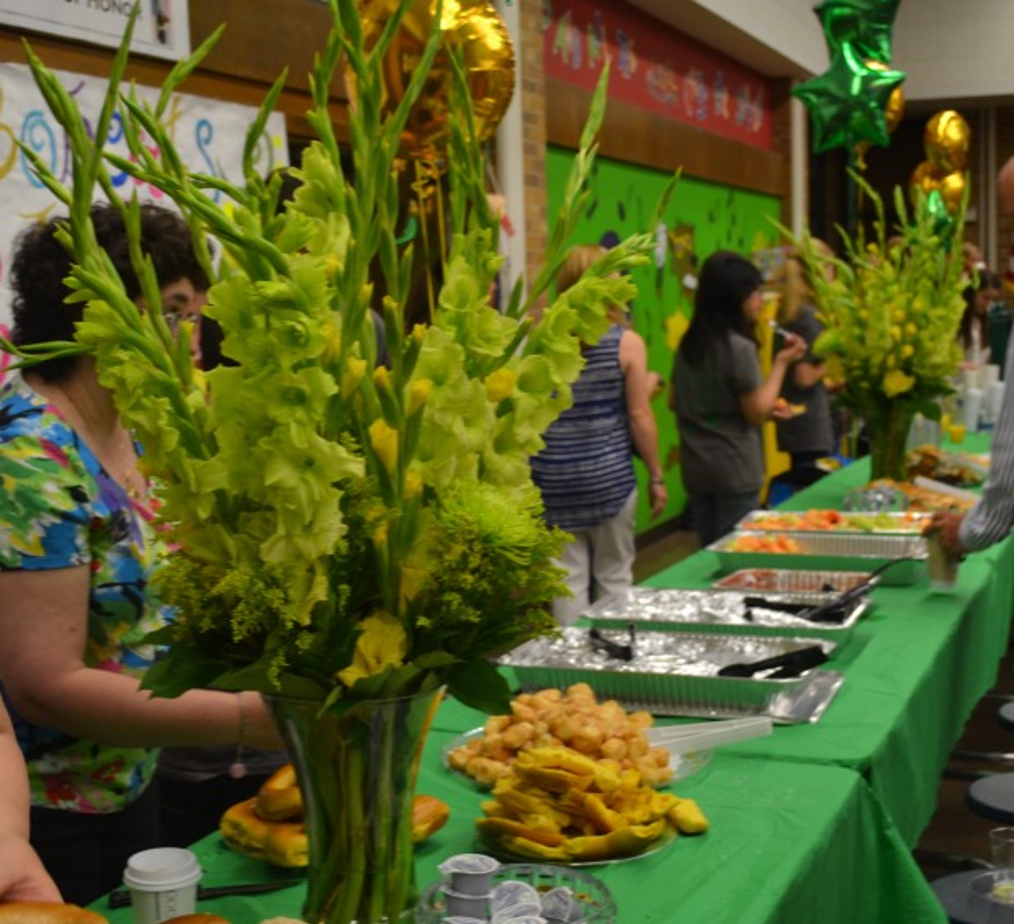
Can you tell me which is farther away, the food warmer tray at (679, 672) or the black serving tong at (215, 890)? Answer: The food warmer tray.
